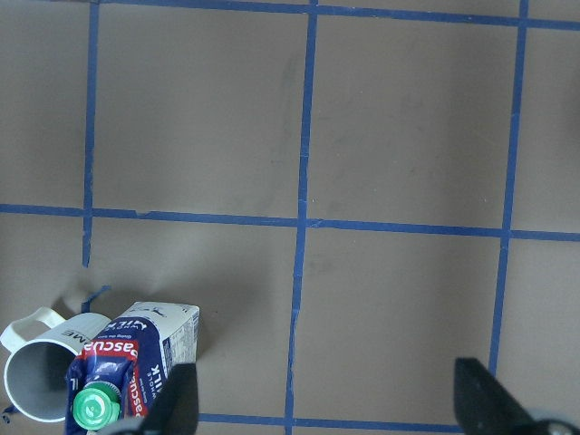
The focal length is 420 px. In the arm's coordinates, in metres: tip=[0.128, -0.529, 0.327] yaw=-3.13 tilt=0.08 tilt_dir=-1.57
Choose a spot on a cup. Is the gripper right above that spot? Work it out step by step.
Cup: at (39, 362)
Going straight down, the gripper lands at: (303, 264)
Gap right in the picture ~ -0.281 m
Gap up in the picture ~ -0.095 m
Picture right, in the arm's axes = (cos(yaw), sin(yaw)) = (cos(-3.13), sin(-3.13)) = (-1.000, -0.012)
Picture up, in the arm's axes = (-sin(yaw), cos(yaw)) = (0.012, -1.000)
Move = gap right * picture right + gap up * picture up = -0.281 * (-1.000, -0.012) + (-0.095) * (0.012, -1.000) = (0.280, 0.098) m
Goal = tip + move = (0.128, -0.529) + (0.280, 0.098) = (0.408, -0.431) m
Distance to move = sqrt(0.280**2 + 0.098**2) = 0.297 m
Lined up (within 0.02 m)? 0.297 >= 0.02, so no
